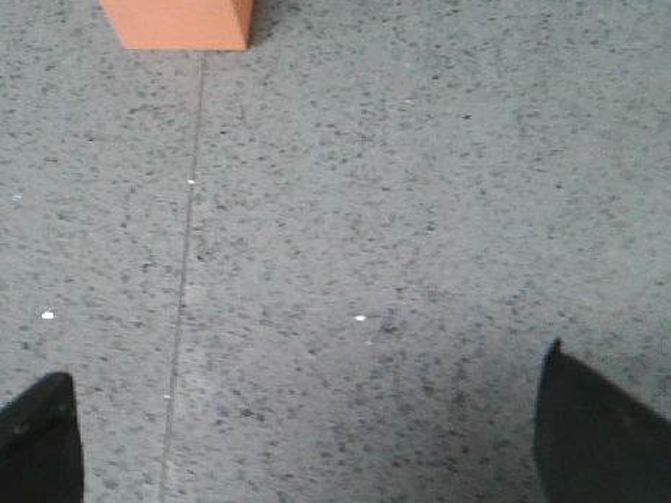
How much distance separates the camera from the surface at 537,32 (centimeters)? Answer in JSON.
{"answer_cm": 33}
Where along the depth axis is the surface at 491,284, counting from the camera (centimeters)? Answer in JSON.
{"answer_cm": 28}
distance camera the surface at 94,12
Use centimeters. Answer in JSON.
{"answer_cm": 35}
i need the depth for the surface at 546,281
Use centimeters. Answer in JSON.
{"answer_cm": 28}
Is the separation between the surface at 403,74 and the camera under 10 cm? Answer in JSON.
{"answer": false}
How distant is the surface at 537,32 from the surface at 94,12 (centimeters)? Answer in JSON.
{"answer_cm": 21}
